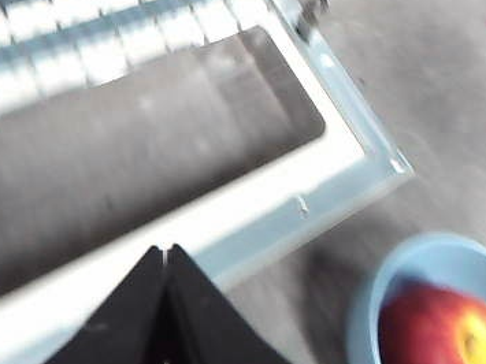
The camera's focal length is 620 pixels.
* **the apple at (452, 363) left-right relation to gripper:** Right
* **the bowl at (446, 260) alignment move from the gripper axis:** Right by 6.3 inches / down by 5.4 inches
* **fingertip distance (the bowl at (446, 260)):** 11.5 inches
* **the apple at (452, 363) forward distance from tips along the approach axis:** 5.6 inches
